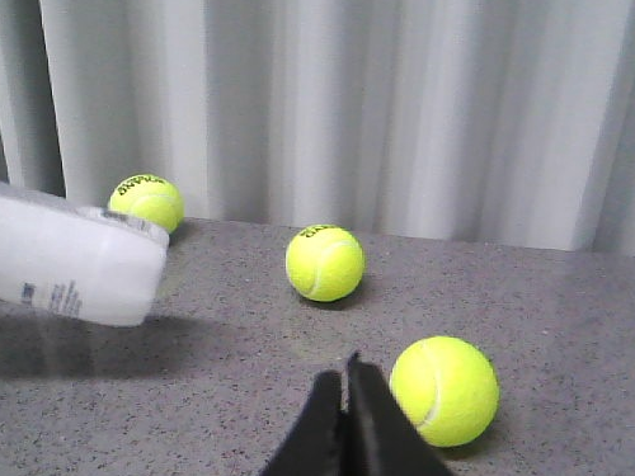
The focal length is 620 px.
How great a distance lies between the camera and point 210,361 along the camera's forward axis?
46.5cm

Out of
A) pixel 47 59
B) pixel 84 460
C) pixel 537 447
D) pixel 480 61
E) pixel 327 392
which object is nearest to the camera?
pixel 327 392

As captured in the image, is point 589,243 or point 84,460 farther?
point 589,243

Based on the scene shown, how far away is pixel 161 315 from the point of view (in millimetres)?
519

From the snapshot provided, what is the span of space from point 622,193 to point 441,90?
0.779ft

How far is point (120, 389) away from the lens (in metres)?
0.432

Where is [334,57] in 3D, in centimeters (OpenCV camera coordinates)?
(1.7, -17.7, 61.8)

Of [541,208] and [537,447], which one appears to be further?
[541,208]

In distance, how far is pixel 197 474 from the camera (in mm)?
366

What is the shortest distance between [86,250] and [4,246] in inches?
1.74

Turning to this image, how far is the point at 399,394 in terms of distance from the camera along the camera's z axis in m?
0.383

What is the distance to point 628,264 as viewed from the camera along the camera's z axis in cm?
65.1

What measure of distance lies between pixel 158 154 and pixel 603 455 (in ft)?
1.735

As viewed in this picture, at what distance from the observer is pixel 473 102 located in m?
0.630

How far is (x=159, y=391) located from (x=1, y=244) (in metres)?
0.140

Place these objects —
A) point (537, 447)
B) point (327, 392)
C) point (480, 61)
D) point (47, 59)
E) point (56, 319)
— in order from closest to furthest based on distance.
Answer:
point (327, 392)
point (537, 447)
point (56, 319)
point (480, 61)
point (47, 59)

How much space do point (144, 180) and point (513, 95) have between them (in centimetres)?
38.4

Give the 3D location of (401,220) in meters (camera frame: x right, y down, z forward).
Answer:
(0.095, -0.020, 0.702)

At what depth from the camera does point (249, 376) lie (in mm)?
451

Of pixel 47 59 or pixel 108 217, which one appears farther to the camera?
pixel 47 59

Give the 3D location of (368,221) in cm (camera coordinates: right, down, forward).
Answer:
(5.9, -1.9, 71.5)

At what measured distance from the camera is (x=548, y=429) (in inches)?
16.25

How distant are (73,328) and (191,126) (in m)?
0.258
